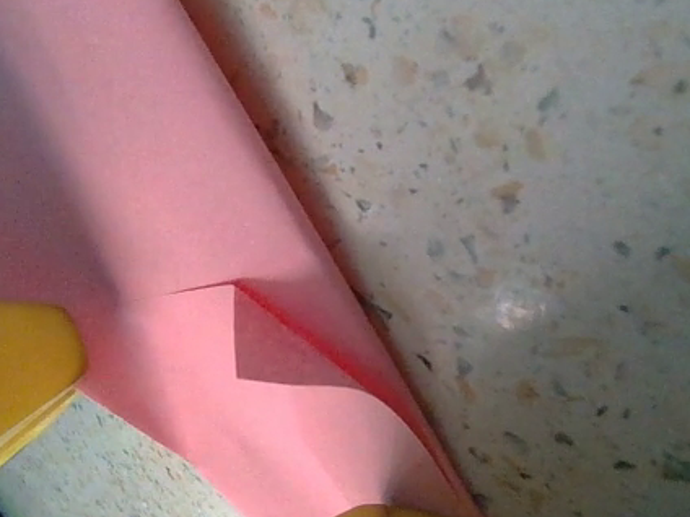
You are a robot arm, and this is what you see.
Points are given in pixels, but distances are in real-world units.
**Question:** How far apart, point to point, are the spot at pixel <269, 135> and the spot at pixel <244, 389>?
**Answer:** Around 0.046 meters

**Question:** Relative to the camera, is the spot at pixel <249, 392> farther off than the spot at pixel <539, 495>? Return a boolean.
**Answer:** True

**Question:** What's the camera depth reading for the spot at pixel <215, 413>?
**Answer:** Around 0.116 meters

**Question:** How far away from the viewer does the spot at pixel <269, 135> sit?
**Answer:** Around 0.078 meters

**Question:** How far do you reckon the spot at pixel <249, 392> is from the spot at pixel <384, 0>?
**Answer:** Around 0.066 meters

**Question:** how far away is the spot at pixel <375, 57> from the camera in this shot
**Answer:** Around 0.063 meters

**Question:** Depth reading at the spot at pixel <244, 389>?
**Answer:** Around 0.105 meters

